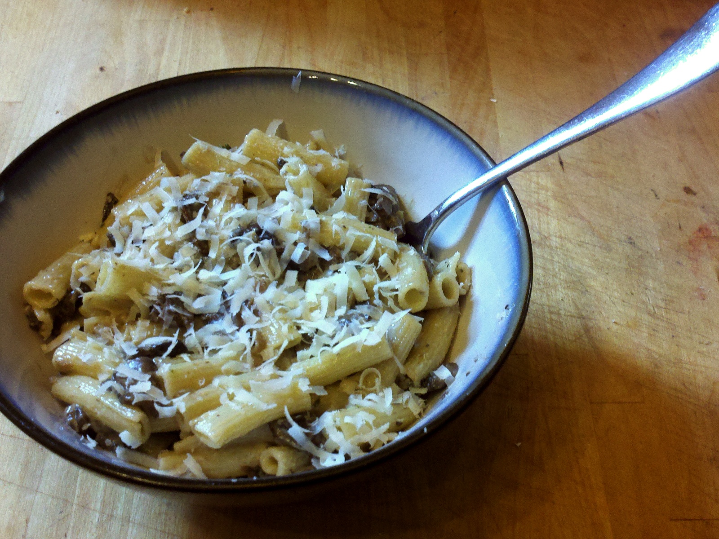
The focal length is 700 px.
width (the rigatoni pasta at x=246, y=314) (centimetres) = 14
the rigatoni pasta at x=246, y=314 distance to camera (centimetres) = 23
